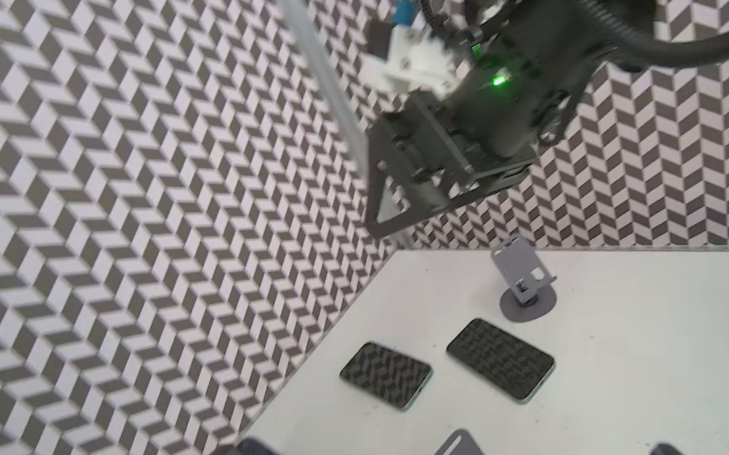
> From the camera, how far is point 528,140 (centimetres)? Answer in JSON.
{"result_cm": 25.5}
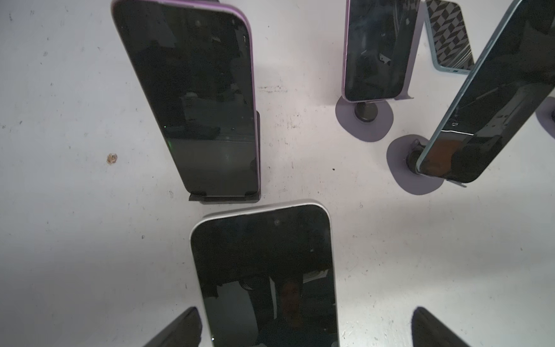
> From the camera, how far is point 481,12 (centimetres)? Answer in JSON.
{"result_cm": 42.7}
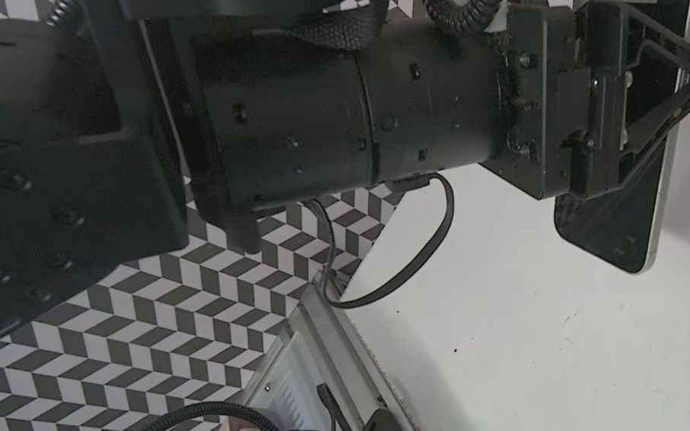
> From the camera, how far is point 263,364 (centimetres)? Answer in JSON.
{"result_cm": 65.2}
